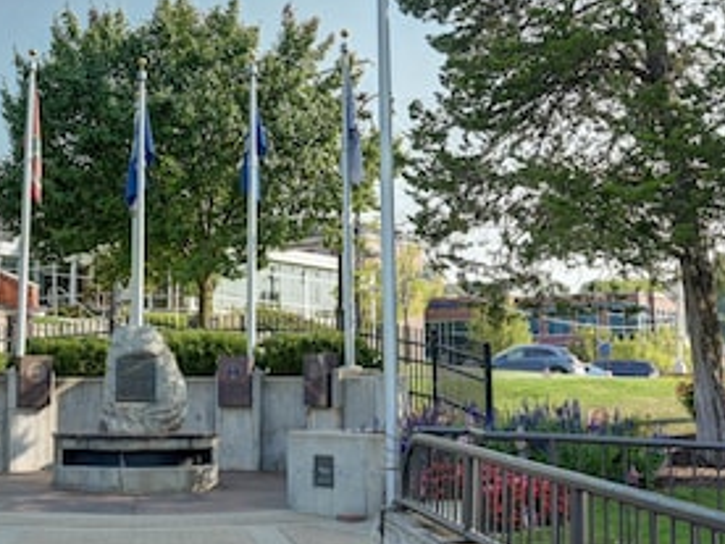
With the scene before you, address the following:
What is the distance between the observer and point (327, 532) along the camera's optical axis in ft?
45.3

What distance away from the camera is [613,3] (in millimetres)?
17210

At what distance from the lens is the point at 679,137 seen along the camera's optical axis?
1556 centimetres

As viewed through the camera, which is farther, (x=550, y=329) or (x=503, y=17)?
(x=550, y=329)

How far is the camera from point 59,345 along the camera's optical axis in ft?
72.5

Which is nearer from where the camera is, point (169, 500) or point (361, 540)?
point (361, 540)

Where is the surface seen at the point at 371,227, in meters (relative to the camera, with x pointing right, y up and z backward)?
(0.33, 1.94, -47.02)

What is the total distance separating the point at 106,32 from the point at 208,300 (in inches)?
380

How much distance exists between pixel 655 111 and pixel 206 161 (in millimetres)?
18738

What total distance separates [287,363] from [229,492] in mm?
4935

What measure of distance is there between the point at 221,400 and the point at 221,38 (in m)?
16.4

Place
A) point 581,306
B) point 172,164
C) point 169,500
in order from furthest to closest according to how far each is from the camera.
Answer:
point 172,164 > point 581,306 > point 169,500

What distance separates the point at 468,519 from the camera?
6740 mm

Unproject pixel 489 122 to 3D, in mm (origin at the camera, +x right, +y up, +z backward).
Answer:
(2090, 2511, -18390)

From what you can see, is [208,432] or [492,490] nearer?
[492,490]

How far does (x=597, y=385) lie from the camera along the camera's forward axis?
93.1 feet

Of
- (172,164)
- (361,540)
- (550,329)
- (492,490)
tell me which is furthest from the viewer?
(550,329)

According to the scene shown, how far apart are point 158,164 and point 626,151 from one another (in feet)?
58.7

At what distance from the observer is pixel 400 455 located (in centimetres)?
963

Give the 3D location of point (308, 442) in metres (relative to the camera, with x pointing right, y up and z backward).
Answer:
(-0.79, -2.39, -15.50)

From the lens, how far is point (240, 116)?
3284cm

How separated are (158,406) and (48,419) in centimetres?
381

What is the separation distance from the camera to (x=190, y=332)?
2366 centimetres
